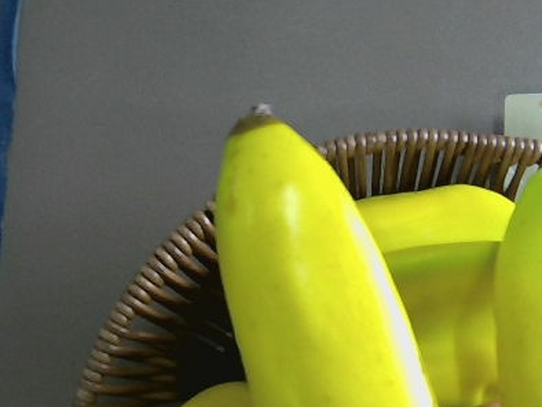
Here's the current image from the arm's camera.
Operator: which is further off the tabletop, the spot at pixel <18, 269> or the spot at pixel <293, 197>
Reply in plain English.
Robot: The one that's higher is the spot at pixel <293, 197>.
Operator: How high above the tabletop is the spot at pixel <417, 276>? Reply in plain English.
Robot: Measured up from the tabletop, the spot at pixel <417, 276> is at 0.074 meters.
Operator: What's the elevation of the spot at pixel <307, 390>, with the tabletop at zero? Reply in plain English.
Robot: Relative to the tabletop, the height of the spot at pixel <307, 390> is 0.112 meters.
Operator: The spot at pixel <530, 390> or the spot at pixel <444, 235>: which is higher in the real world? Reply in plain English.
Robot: Of the spot at pixel <530, 390> and the spot at pixel <444, 235>, the spot at pixel <530, 390> is higher.
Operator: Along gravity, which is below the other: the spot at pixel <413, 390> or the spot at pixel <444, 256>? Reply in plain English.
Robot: Of the spot at pixel <413, 390> and the spot at pixel <444, 256>, the spot at pixel <444, 256> is lower.
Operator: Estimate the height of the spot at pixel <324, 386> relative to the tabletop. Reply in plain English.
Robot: The spot at pixel <324, 386> is 0.113 meters above the tabletop.
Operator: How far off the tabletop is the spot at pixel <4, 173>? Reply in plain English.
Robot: Measured up from the tabletop, the spot at pixel <4, 173> is at 0.000 meters.
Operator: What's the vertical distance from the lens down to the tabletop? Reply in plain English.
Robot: The lens's height over the tabletop is 0.240 meters.
